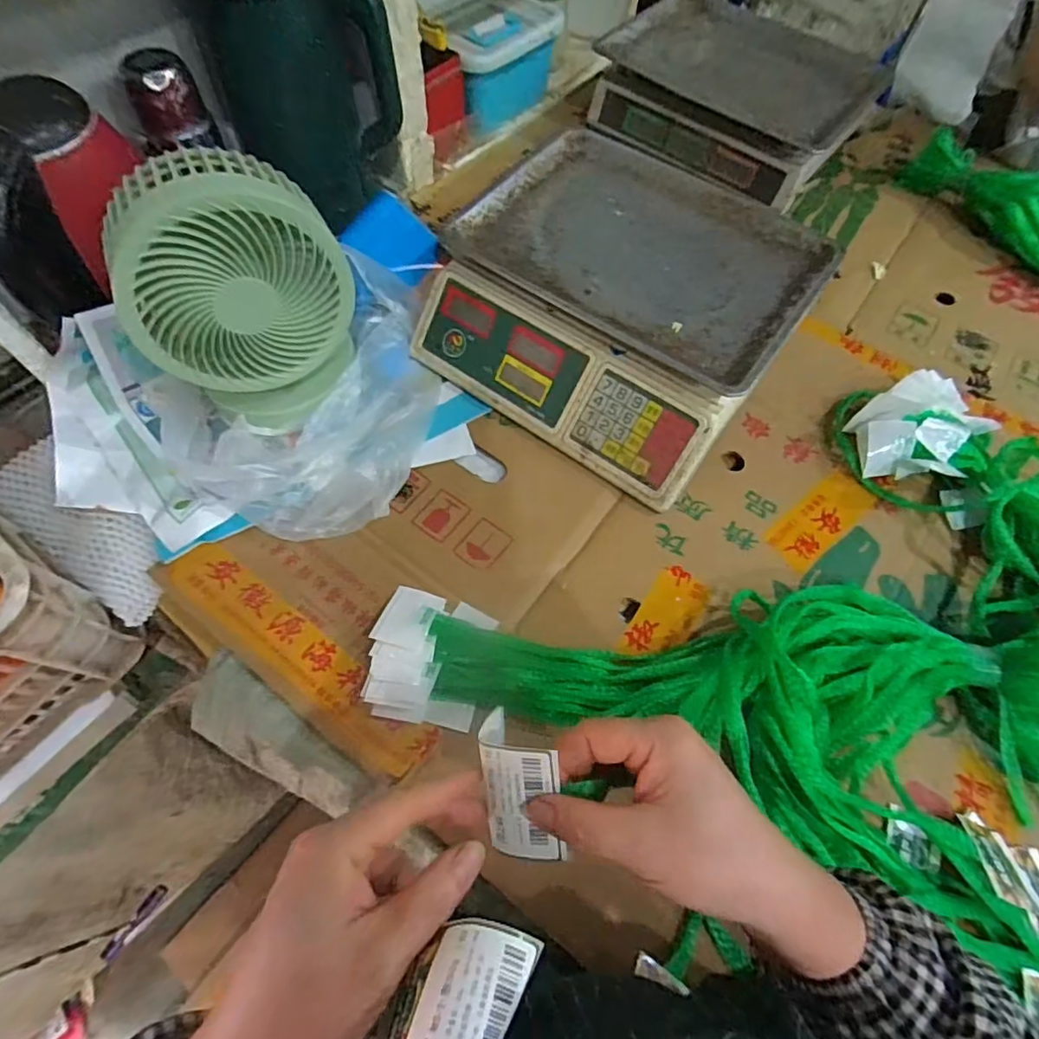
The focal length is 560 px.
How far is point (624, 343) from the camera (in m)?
0.537
